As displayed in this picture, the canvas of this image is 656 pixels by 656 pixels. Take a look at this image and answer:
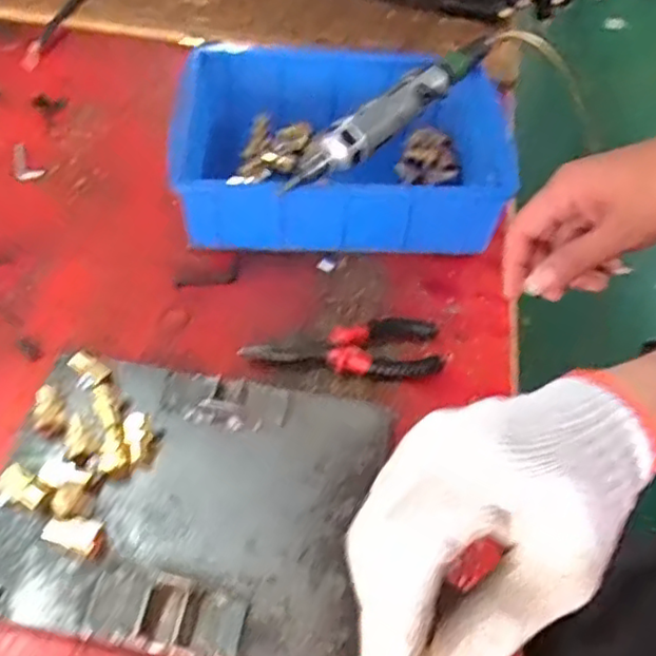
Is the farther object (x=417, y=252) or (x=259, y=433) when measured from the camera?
(x=417, y=252)

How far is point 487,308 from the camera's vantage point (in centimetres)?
60.3

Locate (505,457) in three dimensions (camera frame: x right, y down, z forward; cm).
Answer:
(6.4, 4.7, 24.9)

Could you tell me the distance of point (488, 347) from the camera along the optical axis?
0.58 m

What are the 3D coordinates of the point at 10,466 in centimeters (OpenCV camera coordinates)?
(-21.2, 9.2, 45.8)

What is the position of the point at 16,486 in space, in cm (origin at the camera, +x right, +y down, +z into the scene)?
(-20.4, 10.4, 45.1)

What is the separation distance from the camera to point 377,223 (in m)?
0.60

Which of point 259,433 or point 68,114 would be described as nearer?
point 259,433

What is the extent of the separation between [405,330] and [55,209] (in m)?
0.34

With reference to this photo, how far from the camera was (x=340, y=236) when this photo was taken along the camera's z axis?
61.1 centimetres

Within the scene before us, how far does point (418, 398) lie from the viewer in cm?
53.8

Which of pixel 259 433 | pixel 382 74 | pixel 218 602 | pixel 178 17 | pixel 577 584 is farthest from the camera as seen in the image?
pixel 178 17

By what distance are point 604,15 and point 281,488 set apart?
8.088ft

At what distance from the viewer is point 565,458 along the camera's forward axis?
0.26 metres

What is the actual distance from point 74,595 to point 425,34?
2.412 feet

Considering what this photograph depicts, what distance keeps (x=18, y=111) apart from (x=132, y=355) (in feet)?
1.14

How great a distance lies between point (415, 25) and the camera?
0.86 meters

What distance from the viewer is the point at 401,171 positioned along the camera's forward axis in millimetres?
686

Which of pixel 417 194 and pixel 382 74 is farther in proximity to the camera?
pixel 382 74

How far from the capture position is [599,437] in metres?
0.28

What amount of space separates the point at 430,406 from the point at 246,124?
0.35m

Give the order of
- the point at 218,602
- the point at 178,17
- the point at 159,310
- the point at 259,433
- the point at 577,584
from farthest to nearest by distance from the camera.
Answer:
the point at 178,17 > the point at 159,310 > the point at 259,433 > the point at 218,602 > the point at 577,584

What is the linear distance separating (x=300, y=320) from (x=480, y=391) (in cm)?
16.1
